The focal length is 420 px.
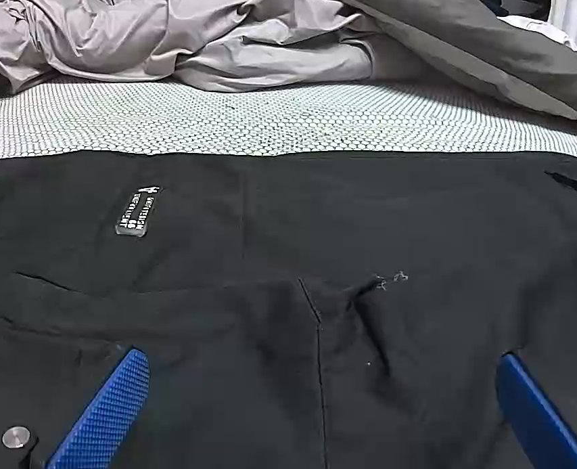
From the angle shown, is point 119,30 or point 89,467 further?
point 119,30

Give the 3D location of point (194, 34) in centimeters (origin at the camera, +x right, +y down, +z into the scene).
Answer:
(-17.4, -35.7, 67.6)

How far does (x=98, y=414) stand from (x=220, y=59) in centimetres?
65.5

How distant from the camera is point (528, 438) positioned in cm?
8.2

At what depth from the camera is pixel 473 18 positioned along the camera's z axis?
575mm

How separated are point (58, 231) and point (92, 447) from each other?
271mm

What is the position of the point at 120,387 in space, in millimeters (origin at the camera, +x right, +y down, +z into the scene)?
(-46, 40, 100)

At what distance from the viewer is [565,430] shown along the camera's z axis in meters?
0.07

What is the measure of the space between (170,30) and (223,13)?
103 mm

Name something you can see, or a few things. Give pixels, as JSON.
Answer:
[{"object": "mattress", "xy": [197, 122]}, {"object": "crumpled grey duvet", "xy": [265, 27]}]

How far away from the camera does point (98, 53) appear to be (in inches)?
26.37

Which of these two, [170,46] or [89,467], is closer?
[89,467]

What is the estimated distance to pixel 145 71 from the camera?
0.69 m

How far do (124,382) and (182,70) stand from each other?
671 millimetres

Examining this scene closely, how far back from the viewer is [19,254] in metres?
0.28

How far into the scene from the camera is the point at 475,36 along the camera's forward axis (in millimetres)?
571

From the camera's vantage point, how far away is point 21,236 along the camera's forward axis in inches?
11.59
